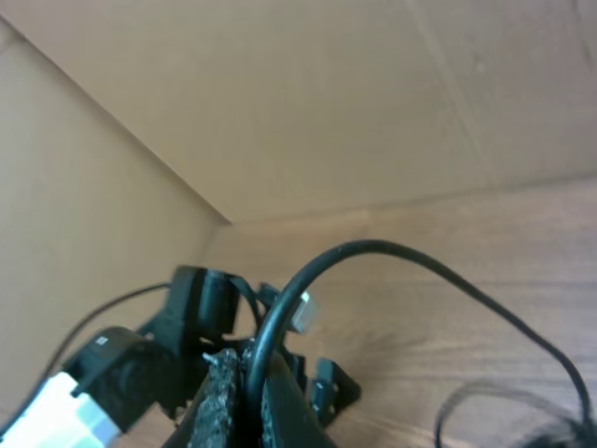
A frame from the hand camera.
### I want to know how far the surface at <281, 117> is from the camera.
697 mm

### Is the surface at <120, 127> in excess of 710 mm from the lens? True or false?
true

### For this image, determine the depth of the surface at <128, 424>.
307 mm

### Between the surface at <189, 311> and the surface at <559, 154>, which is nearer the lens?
the surface at <189, 311>

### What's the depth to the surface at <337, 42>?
544 mm

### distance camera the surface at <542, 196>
611 mm

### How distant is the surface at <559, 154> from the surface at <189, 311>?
528 mm

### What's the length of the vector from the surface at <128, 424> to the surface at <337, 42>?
502 mm

